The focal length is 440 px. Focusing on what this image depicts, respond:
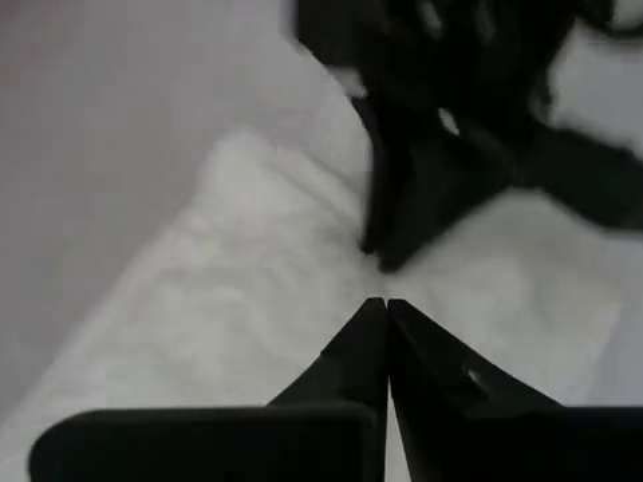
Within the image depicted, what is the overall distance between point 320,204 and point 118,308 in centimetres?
14.0

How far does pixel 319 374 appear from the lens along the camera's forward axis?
6.8 cm

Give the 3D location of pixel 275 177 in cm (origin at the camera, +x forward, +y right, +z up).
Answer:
(30.5, -3.2, 4.4)

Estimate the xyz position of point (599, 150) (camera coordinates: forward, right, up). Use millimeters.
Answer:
(146, 98, 32)

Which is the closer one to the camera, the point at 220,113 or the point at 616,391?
the point at 616,391

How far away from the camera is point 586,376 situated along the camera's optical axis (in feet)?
0.750

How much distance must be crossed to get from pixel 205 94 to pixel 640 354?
345 millimetres

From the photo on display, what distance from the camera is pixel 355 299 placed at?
0.259 meters

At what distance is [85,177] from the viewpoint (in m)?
0.315

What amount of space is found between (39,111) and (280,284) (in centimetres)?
24.7

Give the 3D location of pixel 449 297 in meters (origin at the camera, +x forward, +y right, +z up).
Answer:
(0.256, 0.077, -0.034)

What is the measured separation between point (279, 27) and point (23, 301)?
29.1 centimetres

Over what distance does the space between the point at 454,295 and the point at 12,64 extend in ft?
1.316

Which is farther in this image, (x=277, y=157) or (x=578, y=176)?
(x=277, y=157)

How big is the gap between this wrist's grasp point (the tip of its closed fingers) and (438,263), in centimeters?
16.9

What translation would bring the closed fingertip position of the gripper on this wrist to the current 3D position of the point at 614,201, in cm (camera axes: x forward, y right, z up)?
(2.9, 8.0, 3.3)

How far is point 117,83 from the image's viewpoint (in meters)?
0.361

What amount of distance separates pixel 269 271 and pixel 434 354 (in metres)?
0.204

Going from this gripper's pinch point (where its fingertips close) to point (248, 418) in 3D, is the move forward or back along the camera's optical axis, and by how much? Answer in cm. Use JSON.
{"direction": "back", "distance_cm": 7.3}

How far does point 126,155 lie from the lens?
324mm

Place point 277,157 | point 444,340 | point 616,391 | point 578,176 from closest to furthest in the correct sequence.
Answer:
point 444,340
point 578,176
point 616,391
point 277,157

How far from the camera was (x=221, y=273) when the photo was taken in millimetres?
272

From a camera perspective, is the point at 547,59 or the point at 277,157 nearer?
the point at 547,59

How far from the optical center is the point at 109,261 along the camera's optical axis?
11.03 inches

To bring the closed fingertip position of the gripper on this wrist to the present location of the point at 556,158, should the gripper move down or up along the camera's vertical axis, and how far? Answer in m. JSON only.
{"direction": "up", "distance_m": 0.049}

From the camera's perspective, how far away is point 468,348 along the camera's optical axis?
7.6cm

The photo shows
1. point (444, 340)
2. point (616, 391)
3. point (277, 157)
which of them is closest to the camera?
point (444, 340)
